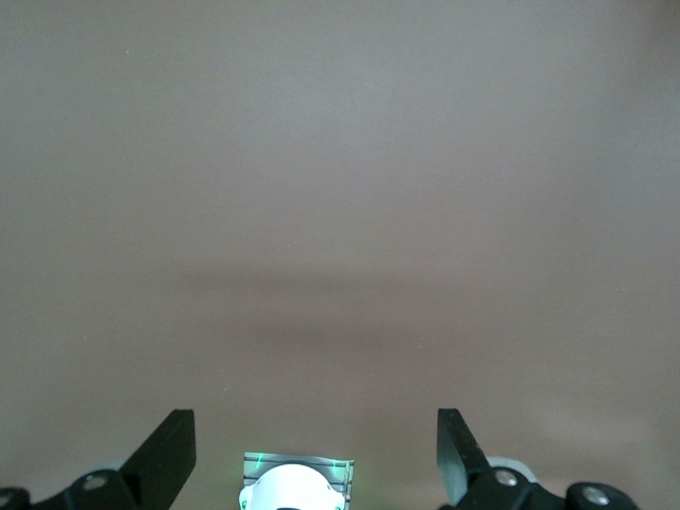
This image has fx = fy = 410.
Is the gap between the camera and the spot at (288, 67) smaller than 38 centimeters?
No.
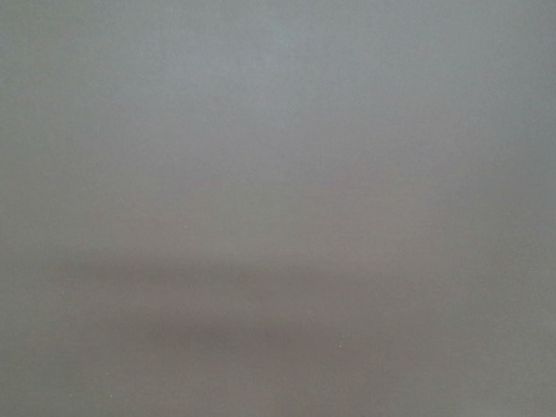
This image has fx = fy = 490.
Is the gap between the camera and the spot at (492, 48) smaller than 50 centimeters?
No.
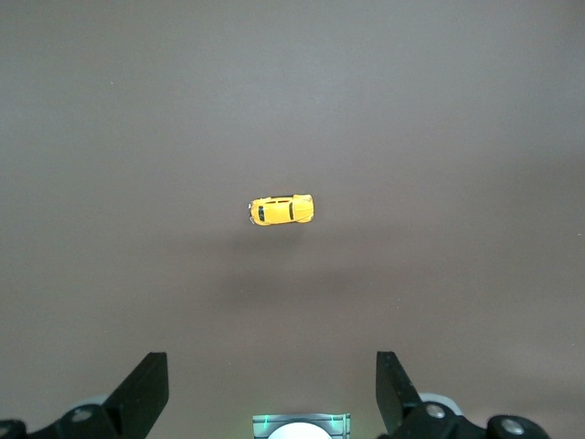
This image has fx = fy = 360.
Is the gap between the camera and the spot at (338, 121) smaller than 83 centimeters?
Yes.
